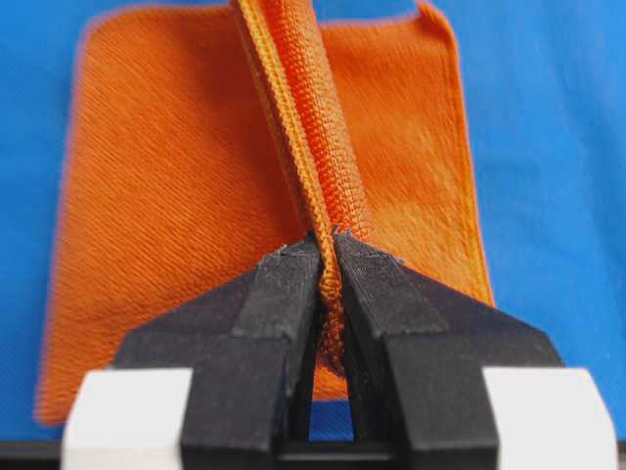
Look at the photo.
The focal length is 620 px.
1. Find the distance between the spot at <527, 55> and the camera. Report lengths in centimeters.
Roughly 22.9 cm.
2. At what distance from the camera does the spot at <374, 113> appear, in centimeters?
Roughly 20.7 cm from the viewpoint.
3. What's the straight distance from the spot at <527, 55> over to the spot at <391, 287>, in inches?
It's about 6.4 in.
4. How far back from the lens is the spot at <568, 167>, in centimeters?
It's 21.5 cm away.
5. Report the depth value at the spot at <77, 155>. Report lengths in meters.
Approximately 0.201 m.
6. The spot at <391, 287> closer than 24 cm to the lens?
yes
